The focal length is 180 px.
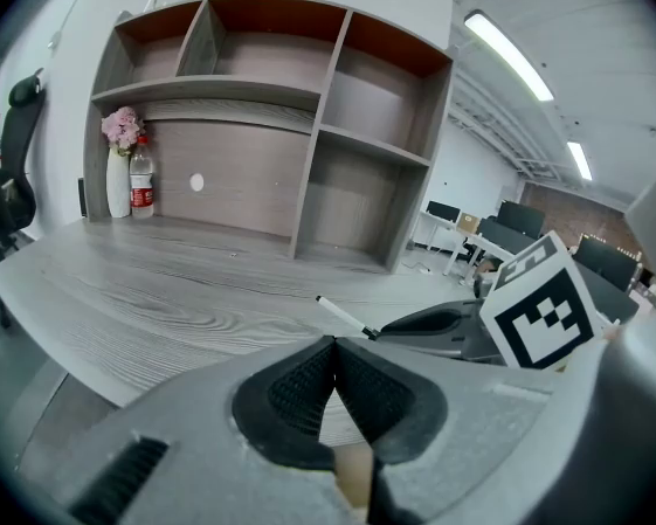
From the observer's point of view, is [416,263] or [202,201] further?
[416,263]

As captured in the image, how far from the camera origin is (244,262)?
32.9 cm

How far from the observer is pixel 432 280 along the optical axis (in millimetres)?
2207

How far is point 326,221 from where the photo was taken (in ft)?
1.58

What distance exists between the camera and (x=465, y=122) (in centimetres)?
235.3

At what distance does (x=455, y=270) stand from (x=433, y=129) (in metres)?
3.25

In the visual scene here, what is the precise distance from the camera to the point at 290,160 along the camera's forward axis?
1.306 ft

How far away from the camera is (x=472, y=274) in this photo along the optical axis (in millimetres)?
2428

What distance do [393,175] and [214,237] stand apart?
49.1cm

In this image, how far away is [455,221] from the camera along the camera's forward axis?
7.887 feet

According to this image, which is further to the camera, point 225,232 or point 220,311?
point 225,232

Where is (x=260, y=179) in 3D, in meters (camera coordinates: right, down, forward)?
(-0.177, -0.213, 0.414)

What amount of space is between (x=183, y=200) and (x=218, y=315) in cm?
41.9

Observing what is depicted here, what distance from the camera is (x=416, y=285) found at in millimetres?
404

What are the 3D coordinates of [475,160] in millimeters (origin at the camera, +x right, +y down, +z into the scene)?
(3319, -2268, 2880)

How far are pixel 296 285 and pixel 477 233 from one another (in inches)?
107.68

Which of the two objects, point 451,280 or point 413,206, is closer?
point 413,206

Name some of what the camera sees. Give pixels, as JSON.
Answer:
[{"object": "pen", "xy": [344, 317]}]
